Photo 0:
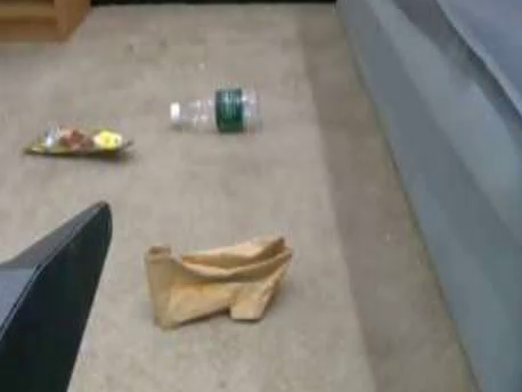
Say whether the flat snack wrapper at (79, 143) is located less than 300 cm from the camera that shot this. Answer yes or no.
yes
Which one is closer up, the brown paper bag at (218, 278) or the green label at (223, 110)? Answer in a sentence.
Between the brown paper bag at (218, 278) and the green label at (223, 110), the one that comes first in depth is the brown paper bag.
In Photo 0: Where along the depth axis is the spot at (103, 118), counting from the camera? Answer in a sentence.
The camera's distance to the spot at (103, 118) comes out to 120.1 cm.
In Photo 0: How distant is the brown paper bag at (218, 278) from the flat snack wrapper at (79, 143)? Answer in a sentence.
A string stretched from the flat snack wrapper at (79, 143) to the brown paper bag at (218, 278) would measure 47.2 cm.
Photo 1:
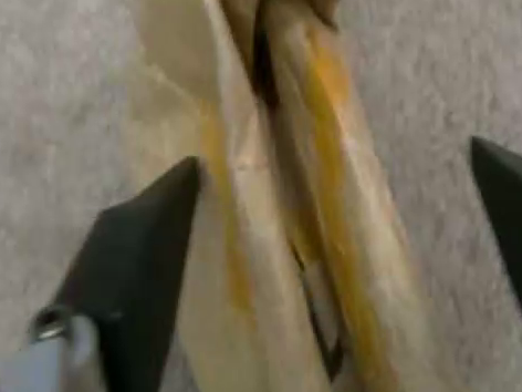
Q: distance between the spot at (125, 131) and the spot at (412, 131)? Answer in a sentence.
The Euclidean distance from the spot at (125, 131) to the spot at (412, 131) measures 8.6 cm.
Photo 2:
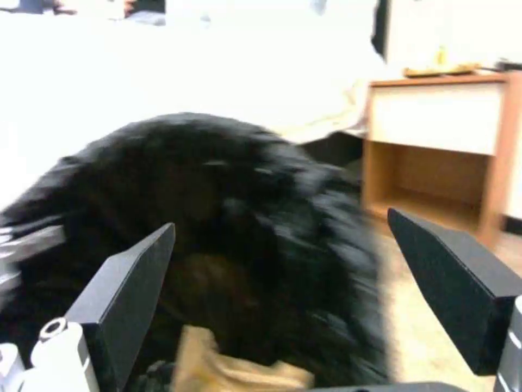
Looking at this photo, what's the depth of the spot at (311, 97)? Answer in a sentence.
The distance from the camera to the spot at (311, 97) is 82.4 cm.
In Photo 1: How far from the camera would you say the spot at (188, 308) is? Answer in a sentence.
The range from the camera to the spot at (188, 308) is 13.1 cm.
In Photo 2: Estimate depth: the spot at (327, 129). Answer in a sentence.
The spot at (327, 129) appears at a camera distance of 91.5 cm.
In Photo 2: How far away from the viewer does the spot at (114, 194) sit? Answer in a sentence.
Along the camera's viewing axis, the spot at (114, 194) is 23.6 cm out.
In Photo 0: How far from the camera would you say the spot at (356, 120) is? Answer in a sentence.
The scene depth at the spot at (356, 120) is 117.0 cm.
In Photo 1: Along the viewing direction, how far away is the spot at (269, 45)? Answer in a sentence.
The photo places the spot at (269, 45) at a depth of 13.1 cm.
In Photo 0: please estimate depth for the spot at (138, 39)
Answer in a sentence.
The camera's distance to the spot at (138, 39) comes out to 159.8 cm.
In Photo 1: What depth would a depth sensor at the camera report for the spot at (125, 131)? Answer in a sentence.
The distance from the camera to the spot at (125, 131) is 16.2 cm.
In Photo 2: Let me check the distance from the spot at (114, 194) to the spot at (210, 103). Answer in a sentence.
The real-world distance between the spot at (114, 194) and the spot at (210, 103) is approximately 39.8 cm.
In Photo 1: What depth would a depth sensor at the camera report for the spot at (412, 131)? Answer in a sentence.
Looking through the camera, the spot at (412, 131) is about 16.7 cm away.
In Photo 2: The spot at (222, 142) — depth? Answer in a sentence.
The scene depth at the spot at (222, 142) is 22.7 cm.
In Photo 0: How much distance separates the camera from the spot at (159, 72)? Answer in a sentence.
The spot at (159, 72) appears at a camera distance of 139.4 cm.
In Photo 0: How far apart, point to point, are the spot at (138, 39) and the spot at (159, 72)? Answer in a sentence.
Measured point to point, the spot at (138, 39) and the spot at (159, 72) are 24.8 cm apart.
